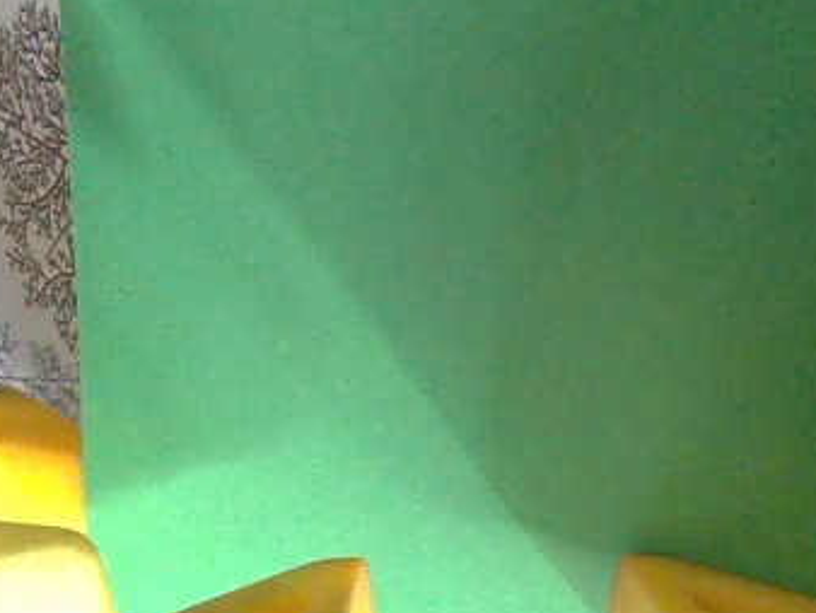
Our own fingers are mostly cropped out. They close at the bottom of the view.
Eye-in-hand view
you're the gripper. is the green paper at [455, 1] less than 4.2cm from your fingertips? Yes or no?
No.
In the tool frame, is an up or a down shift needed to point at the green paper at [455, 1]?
Up.
